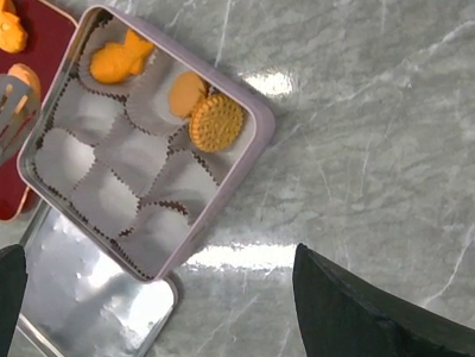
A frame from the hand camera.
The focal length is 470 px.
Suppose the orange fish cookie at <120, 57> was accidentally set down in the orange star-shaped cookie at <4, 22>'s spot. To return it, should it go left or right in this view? right
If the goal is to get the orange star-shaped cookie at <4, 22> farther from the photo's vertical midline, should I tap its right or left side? right
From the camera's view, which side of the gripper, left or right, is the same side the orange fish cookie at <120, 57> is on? left
